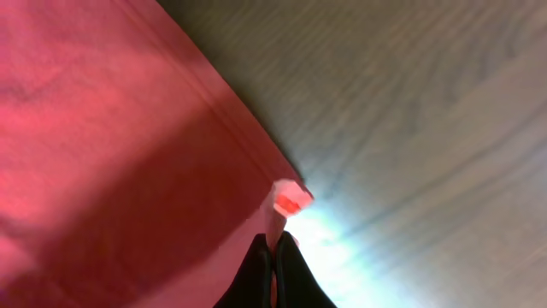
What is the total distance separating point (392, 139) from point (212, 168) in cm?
13.0

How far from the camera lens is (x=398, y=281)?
236 millimetres

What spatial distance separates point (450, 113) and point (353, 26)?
0.098 m

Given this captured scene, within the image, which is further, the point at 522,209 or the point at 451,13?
the point at 522,209

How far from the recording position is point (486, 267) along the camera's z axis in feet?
0.805

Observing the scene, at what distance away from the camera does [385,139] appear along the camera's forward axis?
20.1 cm

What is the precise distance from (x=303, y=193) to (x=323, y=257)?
58 mm

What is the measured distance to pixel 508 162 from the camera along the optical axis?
22.1 cm

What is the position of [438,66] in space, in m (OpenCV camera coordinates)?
(0.118, -0.061, 0.193)

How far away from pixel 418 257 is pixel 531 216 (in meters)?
0.106

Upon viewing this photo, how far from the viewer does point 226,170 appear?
0.181m

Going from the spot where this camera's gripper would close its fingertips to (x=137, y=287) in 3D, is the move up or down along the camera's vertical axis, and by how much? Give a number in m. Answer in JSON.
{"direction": "down", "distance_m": 0.058}

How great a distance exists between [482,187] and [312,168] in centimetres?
14.5

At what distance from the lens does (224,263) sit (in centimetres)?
19.5

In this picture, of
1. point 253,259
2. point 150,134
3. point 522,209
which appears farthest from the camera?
point 522,209

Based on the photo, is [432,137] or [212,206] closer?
[212,206]

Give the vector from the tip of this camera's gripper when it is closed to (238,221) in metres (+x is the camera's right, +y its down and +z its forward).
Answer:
(-0.022, 0.012, 0.095)

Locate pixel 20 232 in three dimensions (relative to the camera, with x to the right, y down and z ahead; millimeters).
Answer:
(-160, 51, 175)

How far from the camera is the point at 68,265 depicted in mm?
182

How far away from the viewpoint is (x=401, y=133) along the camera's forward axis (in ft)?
0.660

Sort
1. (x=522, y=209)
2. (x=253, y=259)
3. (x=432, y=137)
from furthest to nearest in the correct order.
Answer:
(x=522, y=209) → (x=432, y=137) → (x=253, y=259)

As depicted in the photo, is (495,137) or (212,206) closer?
(212,206)

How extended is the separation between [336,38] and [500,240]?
0.227 m

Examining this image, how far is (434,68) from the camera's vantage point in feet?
0.632

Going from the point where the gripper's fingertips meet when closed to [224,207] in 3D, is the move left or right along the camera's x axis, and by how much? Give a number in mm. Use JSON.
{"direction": "left", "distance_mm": 31}

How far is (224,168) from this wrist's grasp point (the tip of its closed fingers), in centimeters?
9.5

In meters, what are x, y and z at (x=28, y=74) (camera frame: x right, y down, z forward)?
(-0.138, -0.045, 0.157)
